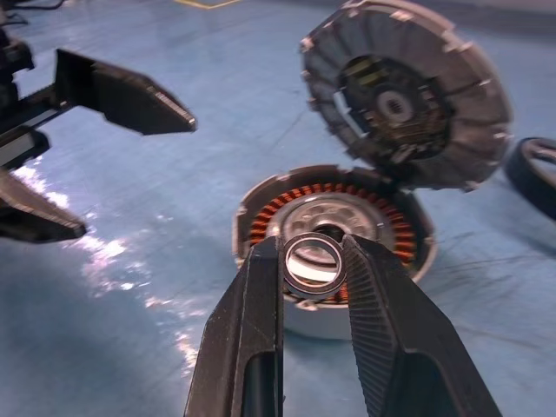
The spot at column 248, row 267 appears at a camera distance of 0.081m.
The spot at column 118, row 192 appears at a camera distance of 0.250m.
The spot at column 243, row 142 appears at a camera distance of 0.285m.
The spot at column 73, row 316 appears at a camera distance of 0.175m.
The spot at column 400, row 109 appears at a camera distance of 0.136m.
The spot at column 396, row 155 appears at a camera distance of 0.156m.
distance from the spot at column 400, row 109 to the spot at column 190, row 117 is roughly 0.091m
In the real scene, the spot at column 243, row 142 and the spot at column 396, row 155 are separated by 0.155m, point to point.
